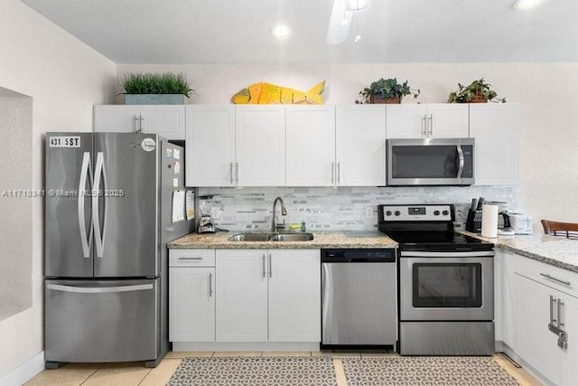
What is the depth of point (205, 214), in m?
3.365
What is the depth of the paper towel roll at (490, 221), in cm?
290.4
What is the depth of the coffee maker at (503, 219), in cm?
317.8
